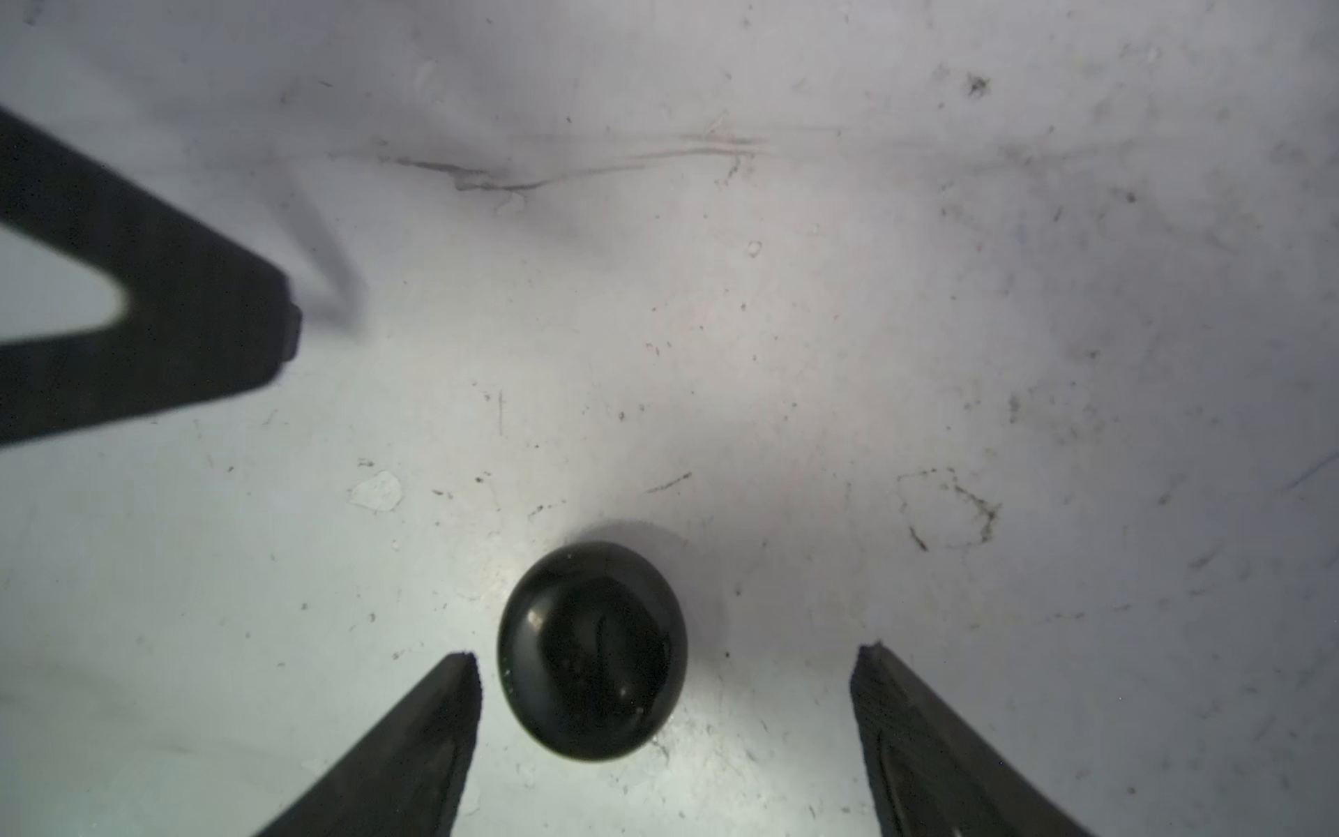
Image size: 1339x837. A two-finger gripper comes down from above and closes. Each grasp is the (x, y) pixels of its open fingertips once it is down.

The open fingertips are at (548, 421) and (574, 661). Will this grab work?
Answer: No

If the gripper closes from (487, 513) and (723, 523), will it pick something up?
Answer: No

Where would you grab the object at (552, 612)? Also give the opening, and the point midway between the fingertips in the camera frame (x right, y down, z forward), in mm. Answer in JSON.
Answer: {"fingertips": [[504, 547], [709, 729]], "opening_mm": 71, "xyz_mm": [-16, 58, 127]}

